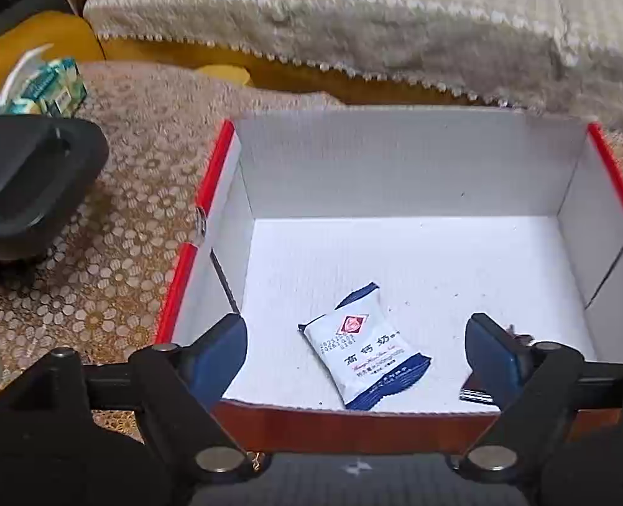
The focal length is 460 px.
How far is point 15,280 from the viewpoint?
394mm

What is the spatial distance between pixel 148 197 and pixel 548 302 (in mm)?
377

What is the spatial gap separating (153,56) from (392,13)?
0.695m

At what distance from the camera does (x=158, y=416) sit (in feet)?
0.252

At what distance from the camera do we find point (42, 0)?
139.7cm

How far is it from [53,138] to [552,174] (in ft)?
1.436

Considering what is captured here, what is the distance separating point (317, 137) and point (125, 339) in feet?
0.711

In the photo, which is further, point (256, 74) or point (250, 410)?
point (256, 74)

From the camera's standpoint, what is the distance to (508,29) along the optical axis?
0.772 m

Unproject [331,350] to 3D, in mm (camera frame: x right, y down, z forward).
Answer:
(13, 65, 306)

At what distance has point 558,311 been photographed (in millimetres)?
317

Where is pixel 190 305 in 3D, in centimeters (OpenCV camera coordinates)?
(-6.7, 3.0, 25.2)

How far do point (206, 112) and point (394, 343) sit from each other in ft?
1.203

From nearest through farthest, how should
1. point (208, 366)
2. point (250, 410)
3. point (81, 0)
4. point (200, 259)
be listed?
point (208, 366) < point (250, 410) < point (200, 259) < point (81, 0)

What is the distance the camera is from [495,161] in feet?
1.099

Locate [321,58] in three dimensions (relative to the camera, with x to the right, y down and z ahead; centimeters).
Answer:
(1.6, -44.0, 99.1)

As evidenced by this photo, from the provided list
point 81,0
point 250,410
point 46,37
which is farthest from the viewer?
point 81,0

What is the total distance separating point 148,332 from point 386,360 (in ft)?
0.606

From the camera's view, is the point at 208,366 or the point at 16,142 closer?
the point at 208,366

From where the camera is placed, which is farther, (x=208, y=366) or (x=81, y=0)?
(x=81, y=0)

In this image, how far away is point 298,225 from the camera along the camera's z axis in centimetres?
39.7

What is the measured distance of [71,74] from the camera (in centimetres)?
54.0

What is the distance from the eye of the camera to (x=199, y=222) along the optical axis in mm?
274
